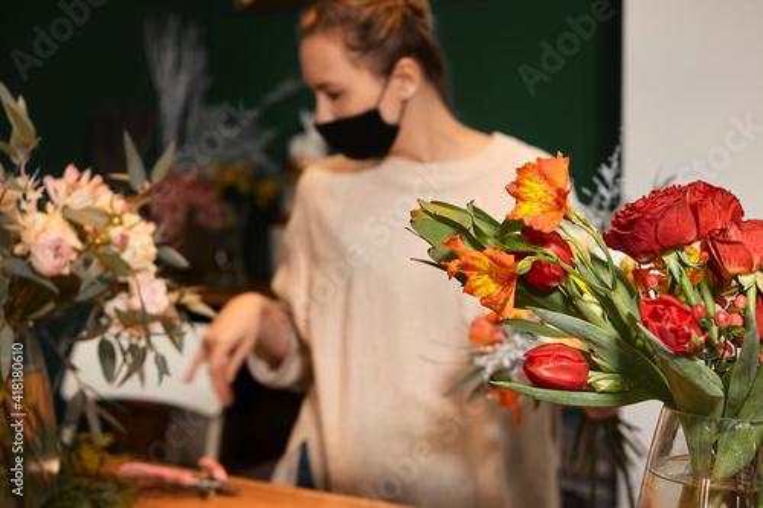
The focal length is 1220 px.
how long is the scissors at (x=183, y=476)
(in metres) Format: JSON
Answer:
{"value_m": 0.17}
